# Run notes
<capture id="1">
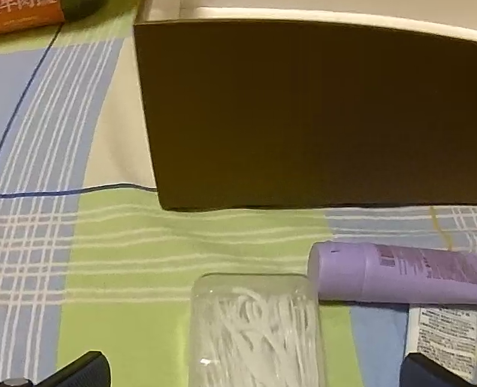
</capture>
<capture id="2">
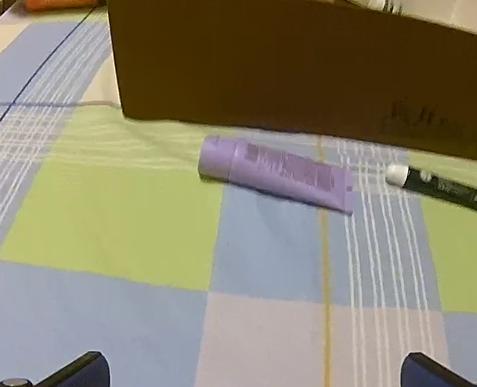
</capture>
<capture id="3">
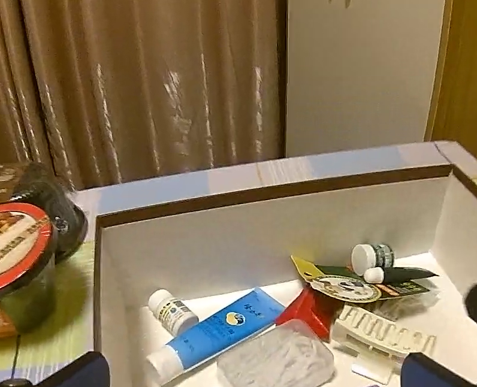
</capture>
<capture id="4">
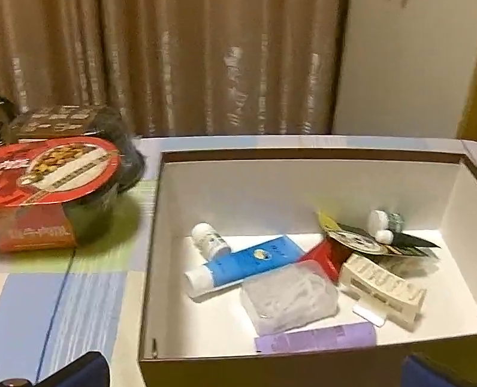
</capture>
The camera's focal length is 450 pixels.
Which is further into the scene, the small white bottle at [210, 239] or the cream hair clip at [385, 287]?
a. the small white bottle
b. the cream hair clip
a.

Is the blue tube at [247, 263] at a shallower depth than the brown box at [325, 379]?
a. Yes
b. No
b.

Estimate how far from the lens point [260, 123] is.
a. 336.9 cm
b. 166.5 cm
b.

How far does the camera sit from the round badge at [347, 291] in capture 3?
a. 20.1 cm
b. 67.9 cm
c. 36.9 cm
c.

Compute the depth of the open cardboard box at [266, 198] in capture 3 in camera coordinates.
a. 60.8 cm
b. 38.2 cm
b.

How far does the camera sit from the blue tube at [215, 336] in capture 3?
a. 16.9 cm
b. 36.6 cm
b.

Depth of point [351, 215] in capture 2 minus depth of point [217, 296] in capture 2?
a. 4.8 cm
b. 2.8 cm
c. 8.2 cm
a.

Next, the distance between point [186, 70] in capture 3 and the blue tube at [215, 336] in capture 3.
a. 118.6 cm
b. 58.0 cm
a.

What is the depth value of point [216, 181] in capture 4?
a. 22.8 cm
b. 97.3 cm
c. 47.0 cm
c.

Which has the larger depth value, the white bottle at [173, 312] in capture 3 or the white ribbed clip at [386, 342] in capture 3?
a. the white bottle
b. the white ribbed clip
a.

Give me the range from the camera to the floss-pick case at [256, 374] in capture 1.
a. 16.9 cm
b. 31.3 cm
a.

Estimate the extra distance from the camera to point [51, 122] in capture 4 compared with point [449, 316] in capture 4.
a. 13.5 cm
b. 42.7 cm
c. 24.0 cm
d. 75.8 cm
a.

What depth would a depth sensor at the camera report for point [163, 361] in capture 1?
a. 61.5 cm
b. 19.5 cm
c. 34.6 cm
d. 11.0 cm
b.

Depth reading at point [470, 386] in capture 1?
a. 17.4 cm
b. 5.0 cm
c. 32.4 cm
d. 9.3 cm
d.

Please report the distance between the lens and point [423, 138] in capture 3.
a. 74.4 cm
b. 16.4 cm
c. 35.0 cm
a.

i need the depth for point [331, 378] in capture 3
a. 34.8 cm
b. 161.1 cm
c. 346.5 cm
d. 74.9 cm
a.

